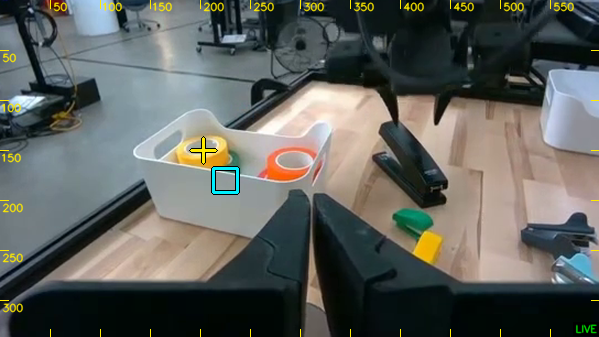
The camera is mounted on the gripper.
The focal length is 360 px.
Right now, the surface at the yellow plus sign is 354 mm from the gripper tips.
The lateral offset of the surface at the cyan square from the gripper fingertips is 60 mm left.
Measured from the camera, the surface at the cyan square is 335 mm away.
